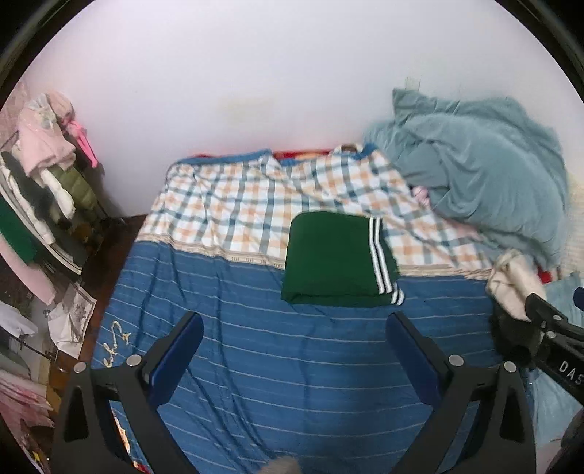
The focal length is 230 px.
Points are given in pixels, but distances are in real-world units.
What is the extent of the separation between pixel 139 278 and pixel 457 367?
0.837 m

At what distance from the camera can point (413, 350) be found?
0.261 feet

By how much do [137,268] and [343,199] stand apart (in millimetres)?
784

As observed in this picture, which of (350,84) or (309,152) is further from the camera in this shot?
(309,152)

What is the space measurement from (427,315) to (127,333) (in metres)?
0.896

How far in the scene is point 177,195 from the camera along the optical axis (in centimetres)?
86.2

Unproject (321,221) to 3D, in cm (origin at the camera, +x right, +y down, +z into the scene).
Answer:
(8.3, -7.8, 69.2)

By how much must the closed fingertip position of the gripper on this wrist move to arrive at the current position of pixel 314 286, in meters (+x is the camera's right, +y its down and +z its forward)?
(0.054, 0.071, 0.460)

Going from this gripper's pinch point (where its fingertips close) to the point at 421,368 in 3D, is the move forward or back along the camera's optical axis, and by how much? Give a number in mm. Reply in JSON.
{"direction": "back", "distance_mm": 60}

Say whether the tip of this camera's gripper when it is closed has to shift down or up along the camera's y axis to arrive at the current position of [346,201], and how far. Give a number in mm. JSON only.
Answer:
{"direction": "up", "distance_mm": 195}

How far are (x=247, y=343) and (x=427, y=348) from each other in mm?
533

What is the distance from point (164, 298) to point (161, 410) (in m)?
0.349

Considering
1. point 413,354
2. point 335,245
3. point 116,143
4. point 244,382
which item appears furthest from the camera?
point 116,143

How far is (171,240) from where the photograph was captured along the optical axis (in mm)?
732

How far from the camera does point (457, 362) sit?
0.059m

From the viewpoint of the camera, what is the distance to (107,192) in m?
1.227

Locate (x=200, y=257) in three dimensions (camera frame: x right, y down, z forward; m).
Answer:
(-0.308, 0.036, 0.695)

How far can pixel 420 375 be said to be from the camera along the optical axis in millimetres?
70

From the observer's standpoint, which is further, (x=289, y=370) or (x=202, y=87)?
(x=202, y=87)

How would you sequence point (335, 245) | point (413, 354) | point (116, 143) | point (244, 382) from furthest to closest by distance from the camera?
1. point (116, 143)
2. point (335, 245)
3. point (244, 382)
4. point (413, 354)

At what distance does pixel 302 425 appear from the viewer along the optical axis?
39.4 centimetres

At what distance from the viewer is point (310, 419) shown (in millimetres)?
402

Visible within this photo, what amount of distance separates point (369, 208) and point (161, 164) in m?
1.151

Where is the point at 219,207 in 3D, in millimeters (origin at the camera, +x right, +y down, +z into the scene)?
(-288, -151, 824)

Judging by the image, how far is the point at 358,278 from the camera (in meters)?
0.590

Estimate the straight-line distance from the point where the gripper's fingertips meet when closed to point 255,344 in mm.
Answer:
464
